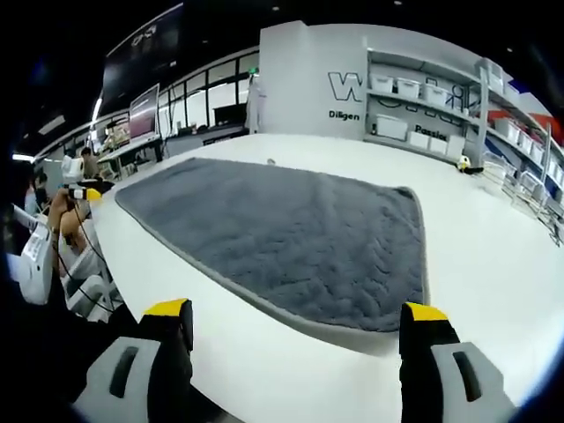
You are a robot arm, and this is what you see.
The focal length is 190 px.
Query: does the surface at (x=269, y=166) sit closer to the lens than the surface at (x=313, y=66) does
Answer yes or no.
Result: yes
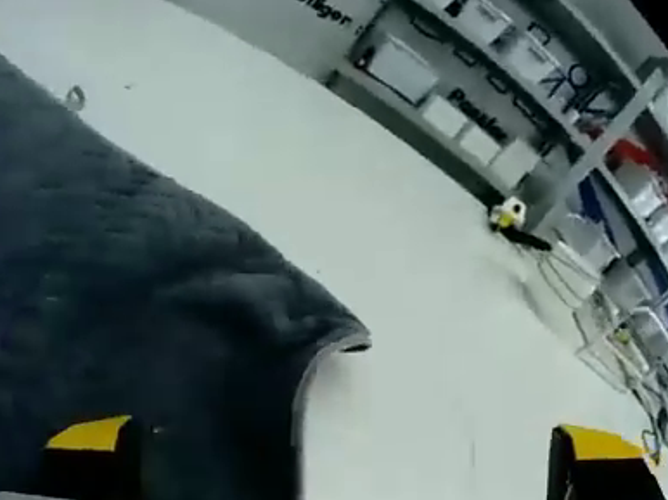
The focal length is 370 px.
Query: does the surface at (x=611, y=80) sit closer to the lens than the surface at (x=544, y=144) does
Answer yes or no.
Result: yes
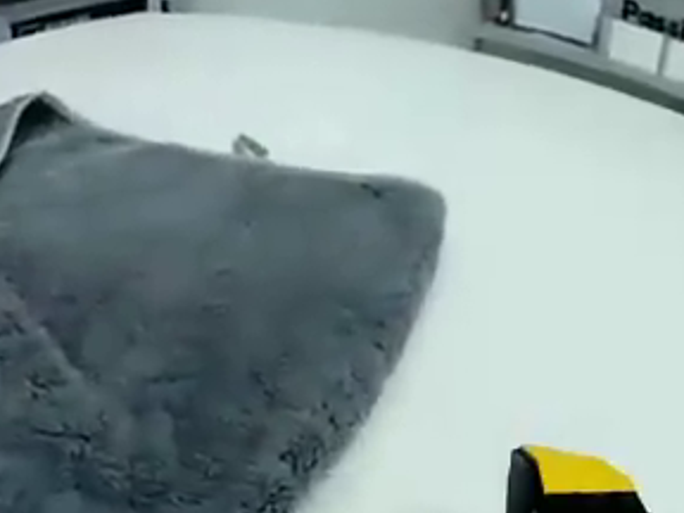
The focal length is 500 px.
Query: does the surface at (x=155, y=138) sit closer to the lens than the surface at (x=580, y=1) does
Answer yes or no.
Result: yes
